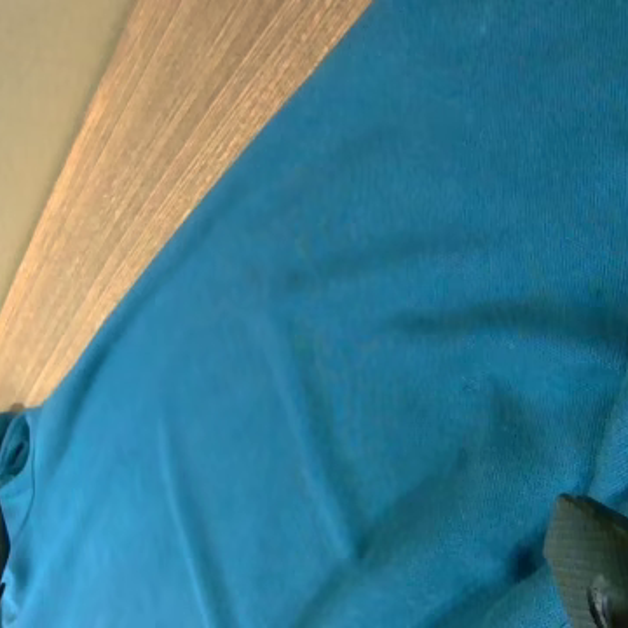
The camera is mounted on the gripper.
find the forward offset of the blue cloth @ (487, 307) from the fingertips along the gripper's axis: around 11.7 cm
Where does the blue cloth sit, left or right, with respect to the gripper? right
